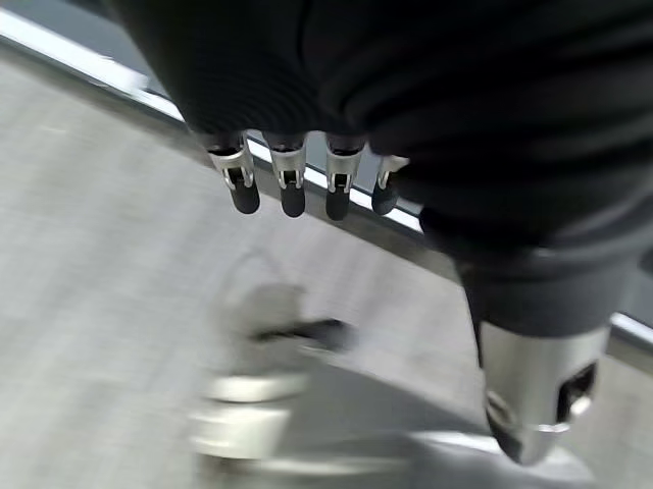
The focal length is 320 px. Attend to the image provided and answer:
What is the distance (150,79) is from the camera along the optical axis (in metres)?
0.49

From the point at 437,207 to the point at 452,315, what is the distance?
624 mm

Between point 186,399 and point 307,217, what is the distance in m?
0.40

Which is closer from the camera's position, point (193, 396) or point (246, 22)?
point (246, 22)

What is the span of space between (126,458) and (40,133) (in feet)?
2.05

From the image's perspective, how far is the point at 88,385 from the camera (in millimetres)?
540

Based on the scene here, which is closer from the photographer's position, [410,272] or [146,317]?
[146,317]

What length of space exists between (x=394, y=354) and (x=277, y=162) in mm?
523

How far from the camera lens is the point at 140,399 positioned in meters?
0.54

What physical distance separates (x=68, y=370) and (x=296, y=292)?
15.91 inches

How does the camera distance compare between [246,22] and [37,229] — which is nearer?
[246,22]

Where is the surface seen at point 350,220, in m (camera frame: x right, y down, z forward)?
(0.035, -0.088, 0.654)

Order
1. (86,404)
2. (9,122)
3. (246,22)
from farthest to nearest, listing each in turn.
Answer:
1. (9,122)
2. (86,404)
3. (246,22)

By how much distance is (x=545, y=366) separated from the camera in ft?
0.25

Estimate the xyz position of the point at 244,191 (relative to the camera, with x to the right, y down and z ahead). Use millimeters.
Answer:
(-48, -39, 170)

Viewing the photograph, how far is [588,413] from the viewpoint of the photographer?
65.2cm

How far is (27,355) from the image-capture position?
1.763ft

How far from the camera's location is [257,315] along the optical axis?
1.949 ft

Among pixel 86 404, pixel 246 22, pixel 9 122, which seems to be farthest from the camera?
pixel 9 122

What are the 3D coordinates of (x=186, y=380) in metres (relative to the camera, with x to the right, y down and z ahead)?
(-0.258, 0.206, 0.558)

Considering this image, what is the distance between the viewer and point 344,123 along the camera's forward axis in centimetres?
8.7

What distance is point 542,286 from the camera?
6.6cm

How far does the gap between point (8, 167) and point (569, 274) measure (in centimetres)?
86.9
